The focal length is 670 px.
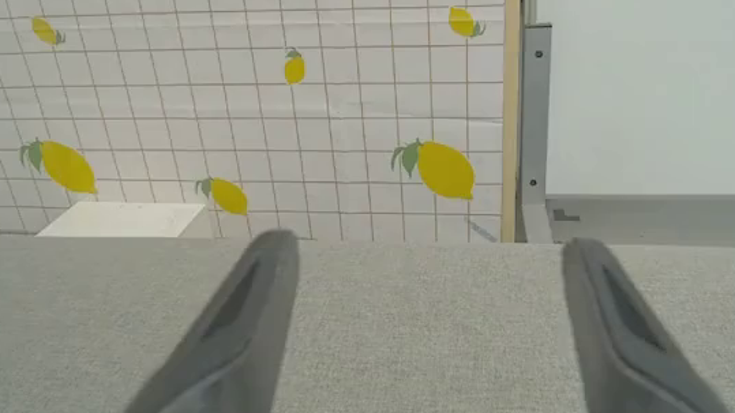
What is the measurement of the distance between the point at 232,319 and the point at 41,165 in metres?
1.121

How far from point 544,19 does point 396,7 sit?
279 mm

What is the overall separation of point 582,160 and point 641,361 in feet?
3.569

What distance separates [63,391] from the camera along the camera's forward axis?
1.128ft

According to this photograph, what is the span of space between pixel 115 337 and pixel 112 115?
71.9 centimetres

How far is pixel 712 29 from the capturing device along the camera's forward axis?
0.980m

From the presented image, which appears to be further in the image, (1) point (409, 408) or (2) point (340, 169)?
(2) point (340, 169)

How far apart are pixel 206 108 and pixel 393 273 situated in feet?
2.104

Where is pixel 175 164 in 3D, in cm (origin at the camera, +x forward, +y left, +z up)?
(104.5, 29.2, 6.5)

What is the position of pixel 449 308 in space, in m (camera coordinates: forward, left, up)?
(0.384, -0.048, -0.059)

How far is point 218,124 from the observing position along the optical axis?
1.000m

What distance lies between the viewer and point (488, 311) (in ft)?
1.250

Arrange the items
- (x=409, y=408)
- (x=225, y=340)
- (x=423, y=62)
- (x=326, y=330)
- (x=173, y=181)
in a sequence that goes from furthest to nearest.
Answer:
(x=173, y=181) > (x=423, y=62) > (x=326, y=330) > (x=409, y=408) > (x=225, y=340)

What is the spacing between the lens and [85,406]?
0.333 metres

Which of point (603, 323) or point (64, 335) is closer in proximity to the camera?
point (603, 323)

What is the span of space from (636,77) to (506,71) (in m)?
0.293

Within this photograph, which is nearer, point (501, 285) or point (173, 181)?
point (501, 285)

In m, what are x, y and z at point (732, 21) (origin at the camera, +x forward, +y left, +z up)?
(0.971, -0.551, 0.279)

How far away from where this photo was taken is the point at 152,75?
98.5 centimetres

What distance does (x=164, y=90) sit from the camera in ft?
3.253

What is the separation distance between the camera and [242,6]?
91.2cm

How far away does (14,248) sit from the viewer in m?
0.505

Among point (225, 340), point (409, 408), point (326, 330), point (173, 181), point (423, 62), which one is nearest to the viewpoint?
point (225, 340)
